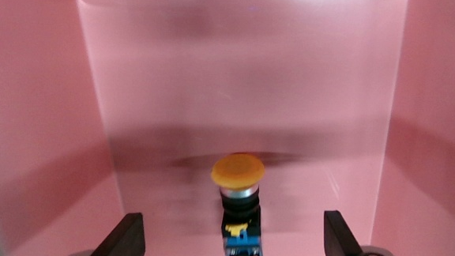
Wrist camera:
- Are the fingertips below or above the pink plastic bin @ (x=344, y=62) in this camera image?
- below
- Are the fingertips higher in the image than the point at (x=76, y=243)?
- yes
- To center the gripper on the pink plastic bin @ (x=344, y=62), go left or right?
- right
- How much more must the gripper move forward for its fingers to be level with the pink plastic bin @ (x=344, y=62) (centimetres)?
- 6.0 cm
